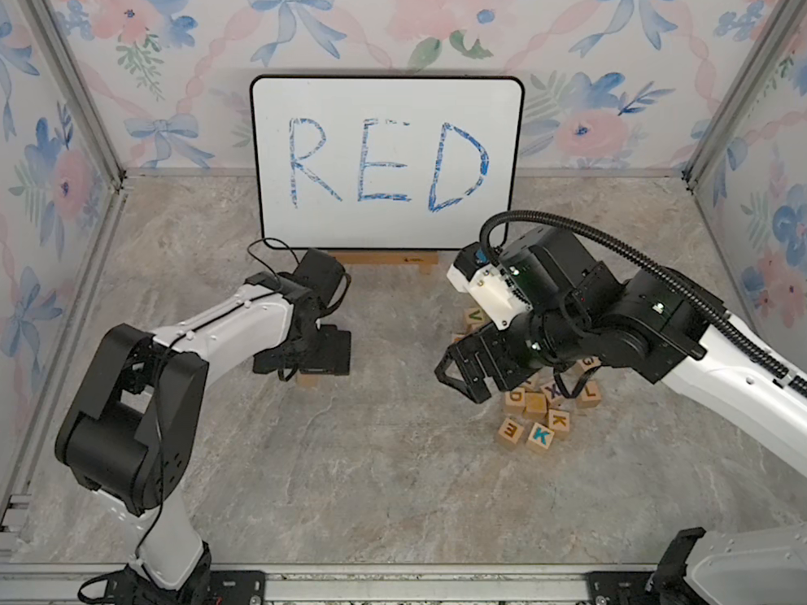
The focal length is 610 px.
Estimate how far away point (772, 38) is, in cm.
100.1
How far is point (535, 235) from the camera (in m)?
0.557
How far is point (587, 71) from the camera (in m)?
1.096
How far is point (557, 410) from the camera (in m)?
0.915
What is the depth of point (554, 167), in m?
1.267
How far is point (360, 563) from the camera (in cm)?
79.0
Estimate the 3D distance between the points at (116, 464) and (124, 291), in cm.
63.2
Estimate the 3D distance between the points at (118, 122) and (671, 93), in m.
1.048
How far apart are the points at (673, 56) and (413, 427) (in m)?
0.775
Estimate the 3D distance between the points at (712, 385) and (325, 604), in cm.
57.0
